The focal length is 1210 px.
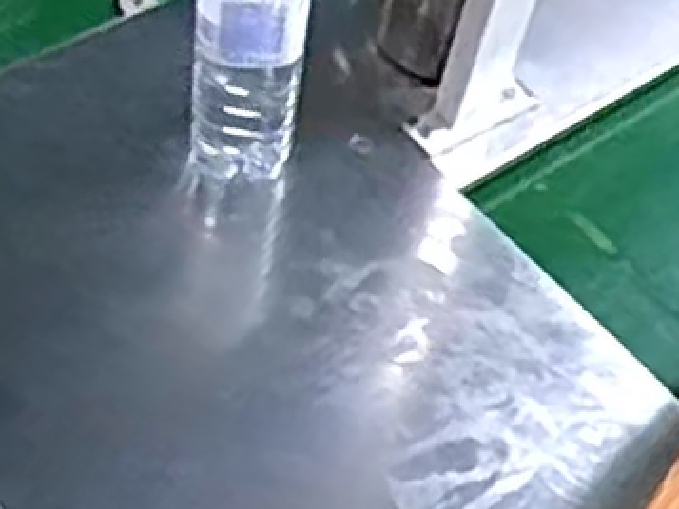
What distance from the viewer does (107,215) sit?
771 millimetres

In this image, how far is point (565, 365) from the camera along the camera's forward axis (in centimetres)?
70.0

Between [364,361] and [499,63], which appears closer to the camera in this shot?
[364,361]

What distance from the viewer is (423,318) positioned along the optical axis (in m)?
0.71

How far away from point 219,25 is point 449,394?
9.39 inches

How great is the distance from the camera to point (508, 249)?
74.7 cm

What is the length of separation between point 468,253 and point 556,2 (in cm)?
21.9

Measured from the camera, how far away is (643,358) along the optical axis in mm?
735

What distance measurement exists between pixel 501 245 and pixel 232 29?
215 millimetres

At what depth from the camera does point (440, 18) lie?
79.2 cm

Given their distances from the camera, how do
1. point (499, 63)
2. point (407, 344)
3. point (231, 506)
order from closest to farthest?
point (231, 506) → point (407, 344) → point (499, 63)

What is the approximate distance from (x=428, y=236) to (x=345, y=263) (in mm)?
57

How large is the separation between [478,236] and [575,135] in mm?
123

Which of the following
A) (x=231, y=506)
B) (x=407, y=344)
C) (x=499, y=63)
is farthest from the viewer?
(x=499, y=63)

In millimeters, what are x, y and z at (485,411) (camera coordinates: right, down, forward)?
(79, 86, 675)

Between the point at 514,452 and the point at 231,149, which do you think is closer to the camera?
the point at 514,452

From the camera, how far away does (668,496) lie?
2.102ft

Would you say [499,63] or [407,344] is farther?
[499,63]

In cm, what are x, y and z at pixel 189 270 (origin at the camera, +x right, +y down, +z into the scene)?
(-9.4, 1.0, 75.4)

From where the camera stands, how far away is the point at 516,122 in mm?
813

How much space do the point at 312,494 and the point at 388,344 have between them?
104 millimetres

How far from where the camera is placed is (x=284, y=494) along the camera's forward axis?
641 mm

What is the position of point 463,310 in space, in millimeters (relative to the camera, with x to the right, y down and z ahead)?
(71, 33, 718)
